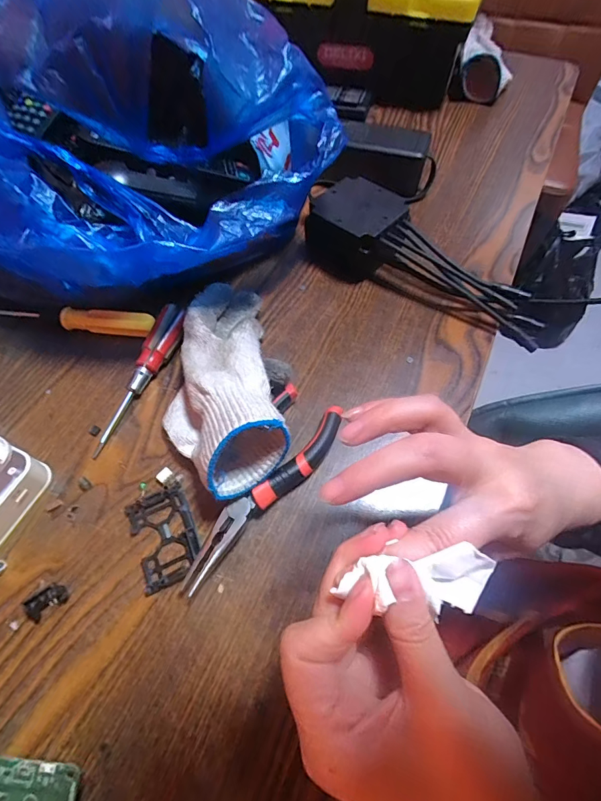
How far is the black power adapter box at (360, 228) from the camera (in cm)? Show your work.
Opposite edges: (375, 184), (328, 267)
Physical size across the line of sight: about 9.6 cm
Apparent size = sqrt((375 - 328)^2 + (267 - 184)^2) = 95 px
Focal length: about 410 px
Depth = focal length * physical size / apparent size = 410 * 9.6 / 95 = 41.4 cm
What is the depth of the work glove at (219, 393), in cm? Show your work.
Opposite edges: (197, 295), (241, 497)
Physical size across the line of sight: about 15.7 cm
Apparent size = sqrt((241 - 197)^2 + (497 - 295)^2) = 207 px
Depth = focal length * physical size / apparent size = 410 * 15.7 / 207 = 31.1 cm
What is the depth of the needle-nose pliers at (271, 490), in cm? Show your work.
Opposite edges: (342, 418), (182, 583)
Physical size across the line of sight: about 16.0 cm
Apparent size = sqrt((342 - 182)^2 + (583 - 418)^2) = 230 px
Depth = focal length * physical size / apparent size = 410 * 16.0 / 230 = 28.5 cm
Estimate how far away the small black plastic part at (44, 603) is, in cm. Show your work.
Opposite edges: (25, 615), (66, 586)
Physical size across the line of sight: about 3.1 cm
Apparent size = sqrt((66 - 25)^2 + (615 - 586)^2) = 50 px
Depth = focal length * physical size / apparent size = 410 * 3.1 / 50 = 25.4 cm
